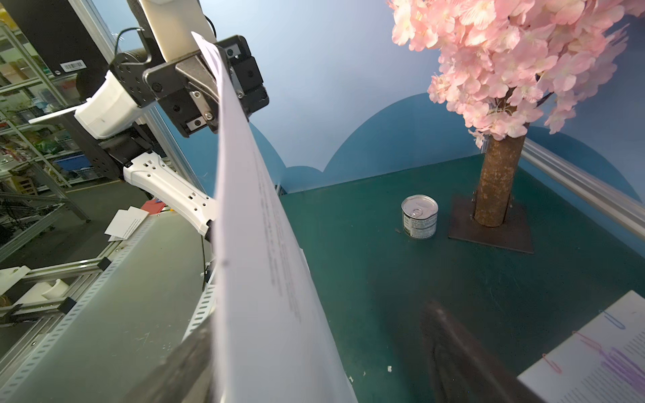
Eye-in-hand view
Test item: indicate whether the red paperclip @ <552, 363> is located left or right of the gripper.

Right.

vertical gripper-frame offset to the red paperclip @ <552, 363>? Measure in centimeters.

26.0 cm down.

how far do the fingers have to go forward to get to the red paperclip @ <552, 363>
Measure in centimeters.

12.2 cm.

